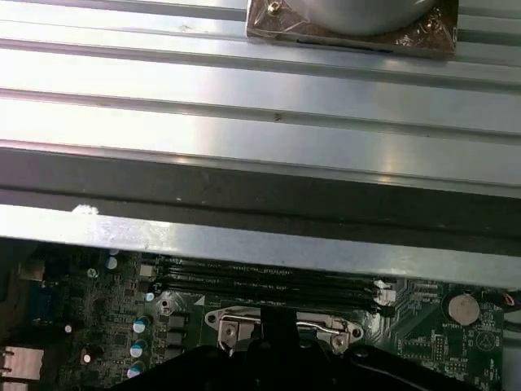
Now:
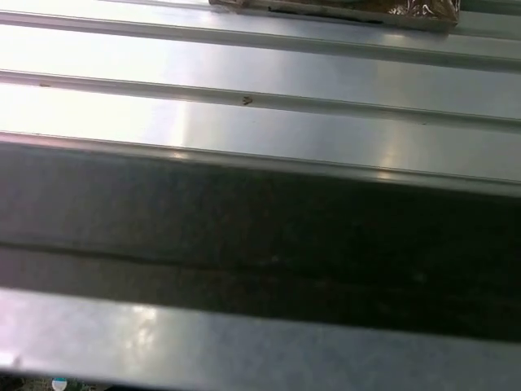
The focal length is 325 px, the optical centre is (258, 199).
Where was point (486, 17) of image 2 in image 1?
[480, 47]
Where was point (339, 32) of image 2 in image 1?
[356, 59]
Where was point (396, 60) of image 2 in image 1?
[403, 83]
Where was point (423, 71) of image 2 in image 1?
[427, 92]
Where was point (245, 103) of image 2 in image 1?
[276, 119]
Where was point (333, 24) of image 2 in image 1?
[350, 53]
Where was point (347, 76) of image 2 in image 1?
[362, 96]
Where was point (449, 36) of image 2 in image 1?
[449, 62]
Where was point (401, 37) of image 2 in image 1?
[408, 63]
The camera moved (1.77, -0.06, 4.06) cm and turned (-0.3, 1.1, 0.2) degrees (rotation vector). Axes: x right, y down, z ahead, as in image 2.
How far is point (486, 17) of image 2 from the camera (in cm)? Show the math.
Match in image 1: (480, 47)
Lens distortion: small
Corrected for the turn = (480, 47) rotated by (0.3, -1.1, -0.2) degrees = (471, 46)
Parallax in y = 46 - 17 = 29 px
Pixels from centre = 46 - 199 = -153 px
Depth = (focal length × move down - pixels from centre × move ahead) / parallax = (325 × (-0.06) - (-153) × 4.06) / 29 = (-19.5 - (-621.18)) / 29 = 601.68 / 29 = 20.7 cm
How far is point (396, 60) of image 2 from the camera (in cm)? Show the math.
Match in image 1: (403, 83)
Lens distortion: small
Corrected for the turn = (403, 83) rotated by (0.3, -1.1, -0.2) degrees = (395, 82)
Parallax in y = 82 - 60 = 22 px
Pixels from centre = 82 - 199 = -117 px
Depth = (focal length × move down - pixels from centre × move ahead) / parallax = (325 × (-0.06) - (-117) × 4.06) / 22 = (-19.5 - (-475.02)) / 22 = 455.52 / 22 = 20.7 cm
